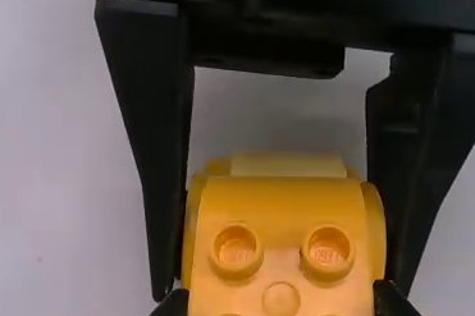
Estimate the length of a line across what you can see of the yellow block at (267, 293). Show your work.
True size ≈ 3.2 cm
Endpoints: (189, 293), (372, 295)
Apparent size = √((372 - 189)² + (295 - 293)²) = 183 px
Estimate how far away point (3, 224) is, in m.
0.18
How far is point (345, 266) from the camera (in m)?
0.09
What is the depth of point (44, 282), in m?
0.17
